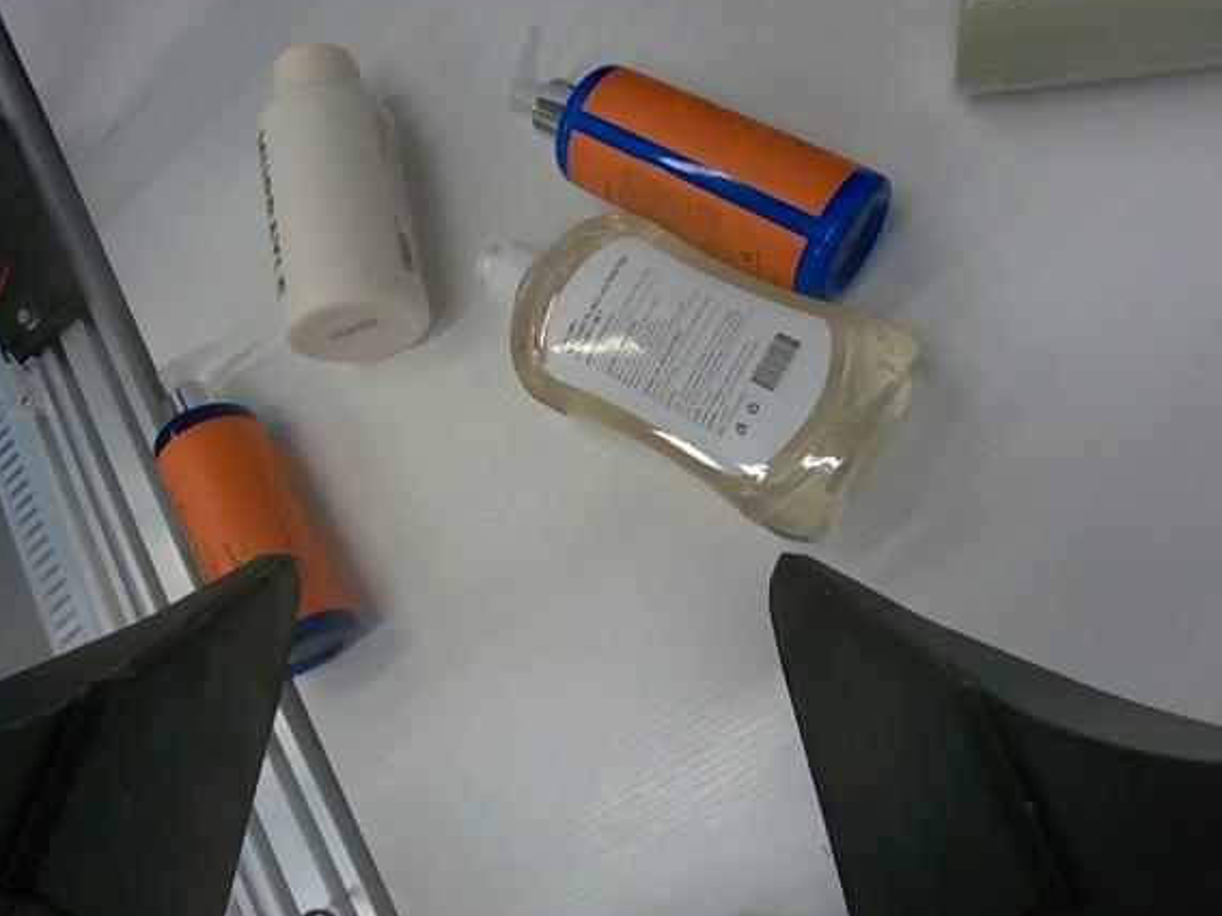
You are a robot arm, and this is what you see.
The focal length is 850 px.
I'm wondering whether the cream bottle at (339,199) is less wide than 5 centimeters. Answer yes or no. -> No
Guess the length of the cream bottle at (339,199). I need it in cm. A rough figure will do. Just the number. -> 16
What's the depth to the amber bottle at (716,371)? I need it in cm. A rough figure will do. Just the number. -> 32
